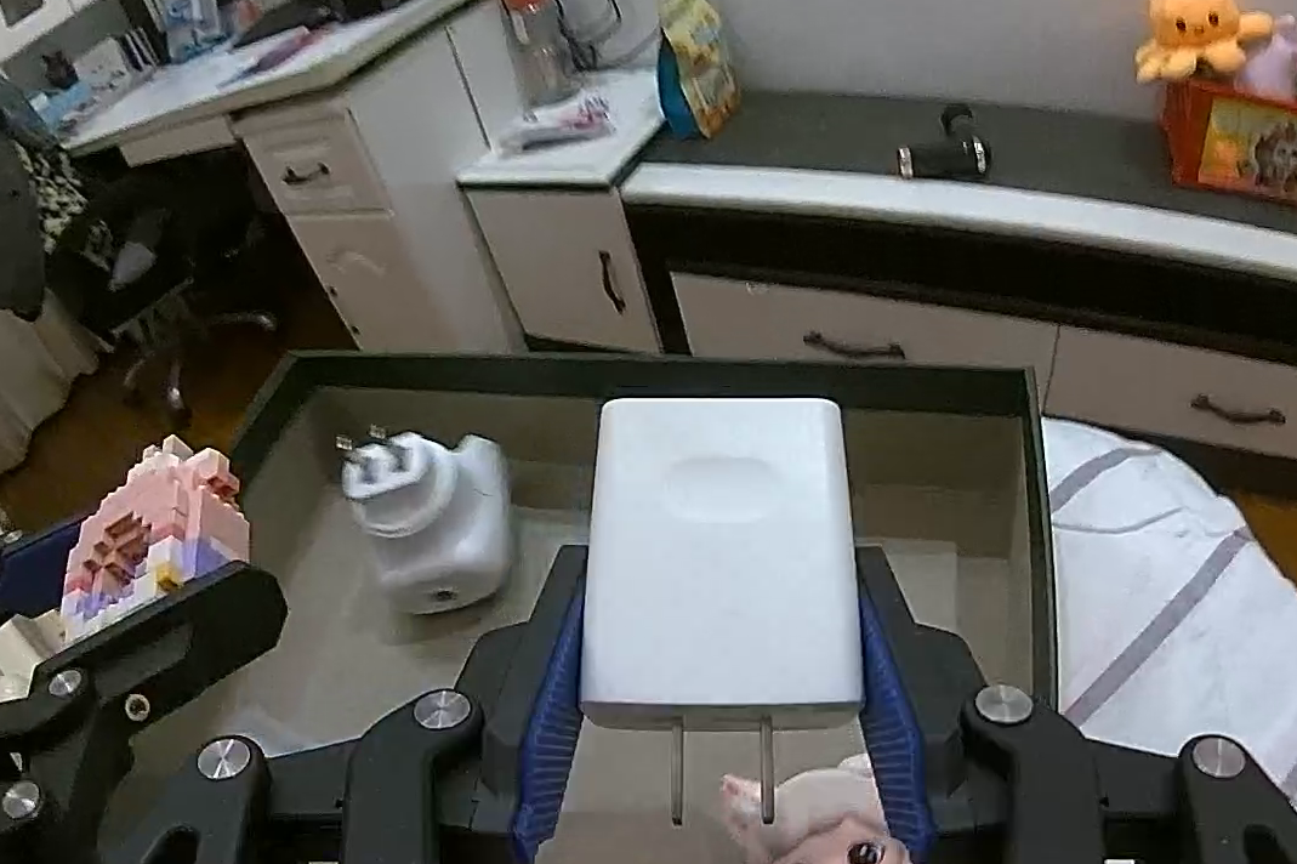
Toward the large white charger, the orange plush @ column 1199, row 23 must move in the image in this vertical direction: down.
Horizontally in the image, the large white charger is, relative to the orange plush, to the left.
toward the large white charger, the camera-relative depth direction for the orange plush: closer
